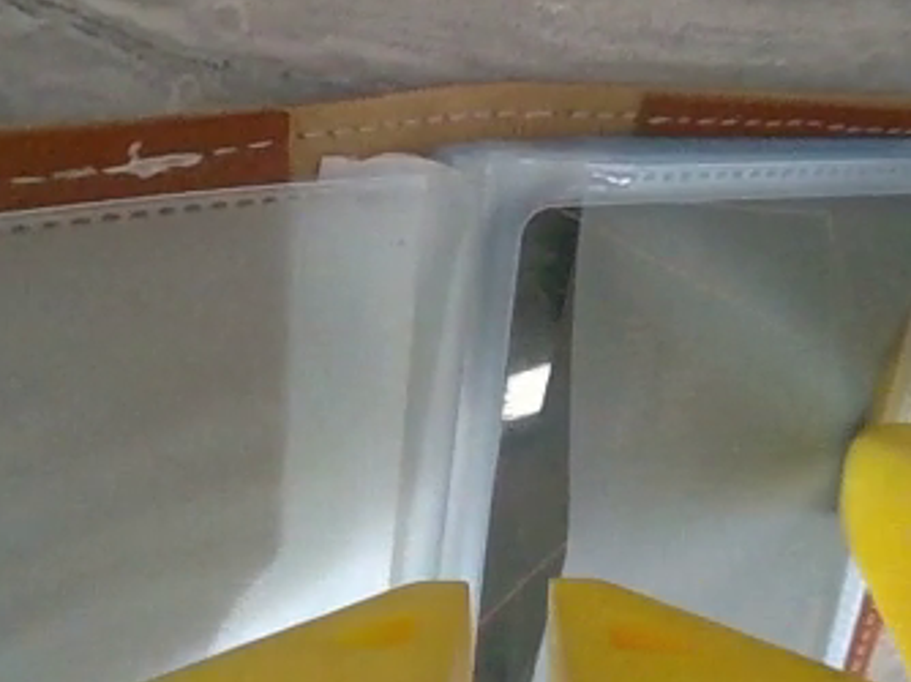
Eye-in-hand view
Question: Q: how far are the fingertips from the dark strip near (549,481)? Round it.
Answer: 2 cm

